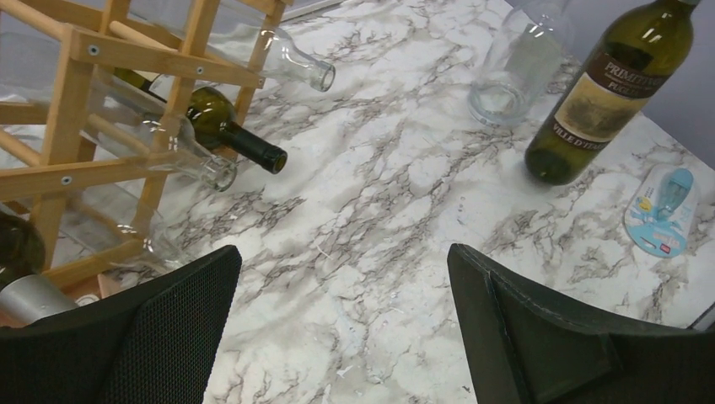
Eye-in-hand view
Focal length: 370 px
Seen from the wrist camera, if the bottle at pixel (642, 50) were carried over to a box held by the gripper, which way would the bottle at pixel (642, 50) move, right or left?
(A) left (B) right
(A)
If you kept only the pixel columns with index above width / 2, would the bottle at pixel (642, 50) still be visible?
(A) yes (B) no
(A)
